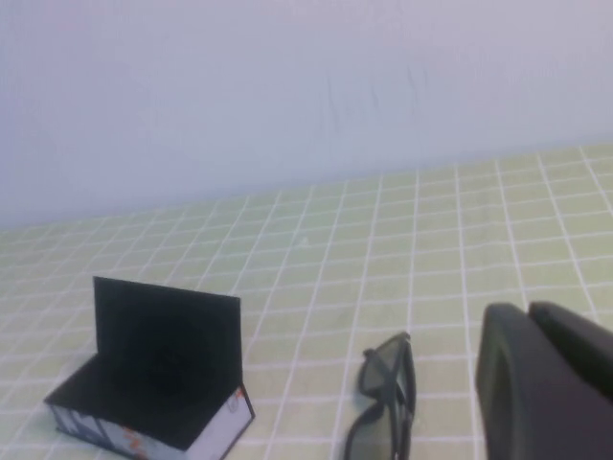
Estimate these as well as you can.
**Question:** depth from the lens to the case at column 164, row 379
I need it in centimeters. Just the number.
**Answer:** 46.5

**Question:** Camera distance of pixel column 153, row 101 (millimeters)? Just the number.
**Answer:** 791

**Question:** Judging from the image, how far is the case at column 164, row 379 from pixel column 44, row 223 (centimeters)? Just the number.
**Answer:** 58.8

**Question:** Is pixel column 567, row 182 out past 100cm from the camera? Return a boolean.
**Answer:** false

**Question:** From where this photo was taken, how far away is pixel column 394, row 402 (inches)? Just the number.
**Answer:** 15.6

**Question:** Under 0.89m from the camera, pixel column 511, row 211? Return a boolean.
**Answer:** true

